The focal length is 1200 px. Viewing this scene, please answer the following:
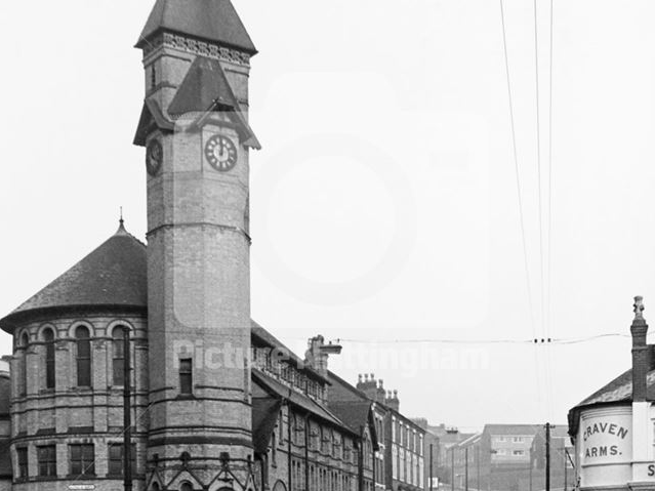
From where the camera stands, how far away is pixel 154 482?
176 ft

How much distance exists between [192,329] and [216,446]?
5.30 m

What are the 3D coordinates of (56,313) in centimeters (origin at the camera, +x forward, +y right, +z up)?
(5585, -1253, -313)

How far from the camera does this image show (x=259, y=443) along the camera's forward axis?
5818 centimetres

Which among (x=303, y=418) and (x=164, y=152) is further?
(x=303, y=418)

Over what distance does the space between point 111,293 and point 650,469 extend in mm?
25480

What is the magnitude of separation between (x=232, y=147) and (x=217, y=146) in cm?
80

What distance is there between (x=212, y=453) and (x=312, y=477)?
1871cm

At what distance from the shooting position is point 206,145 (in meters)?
55.4

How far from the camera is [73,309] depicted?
55.5 metres

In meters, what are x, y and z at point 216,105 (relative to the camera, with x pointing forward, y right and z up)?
(55.82, -5.14, 6.52)

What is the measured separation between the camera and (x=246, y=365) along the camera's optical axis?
56.5m

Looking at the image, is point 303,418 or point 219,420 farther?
point 303,418

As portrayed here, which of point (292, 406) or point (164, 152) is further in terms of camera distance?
point (292, 406)

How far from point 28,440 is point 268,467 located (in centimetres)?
1157

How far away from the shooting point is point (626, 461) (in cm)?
4743

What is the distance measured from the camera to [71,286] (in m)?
56.8

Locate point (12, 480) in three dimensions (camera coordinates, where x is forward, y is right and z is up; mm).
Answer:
(56583, -14731, -10982)

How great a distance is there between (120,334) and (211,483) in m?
8.29

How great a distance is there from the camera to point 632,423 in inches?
1853

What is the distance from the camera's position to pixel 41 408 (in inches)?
2203
